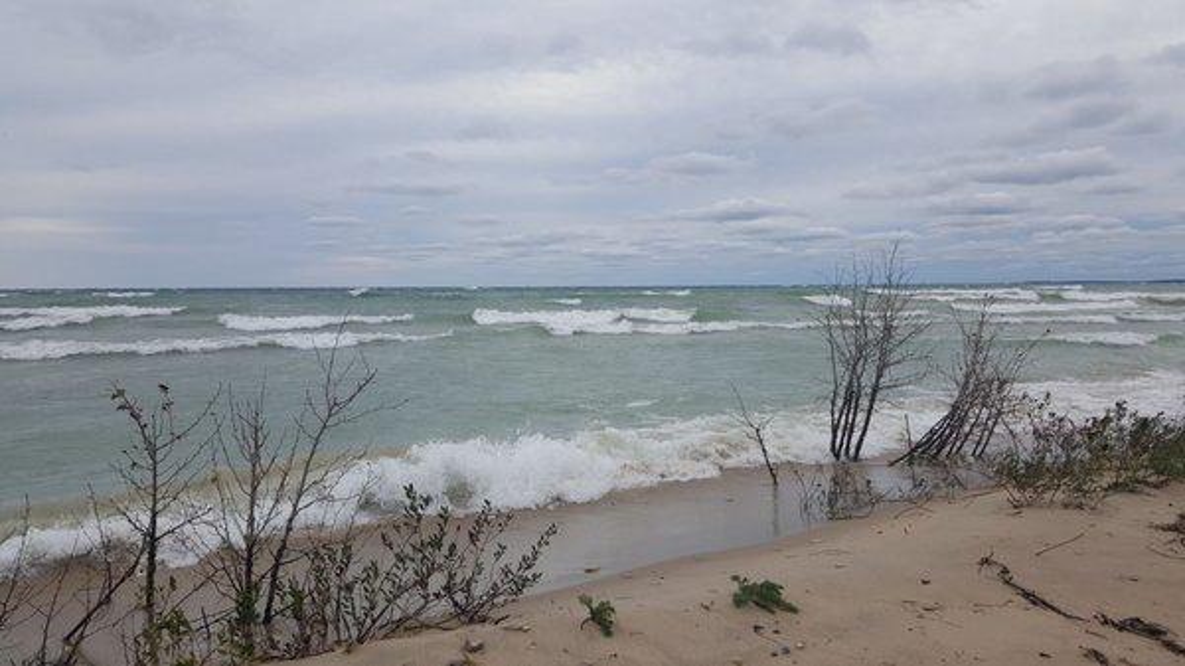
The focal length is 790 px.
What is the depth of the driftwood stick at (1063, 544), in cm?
509.0
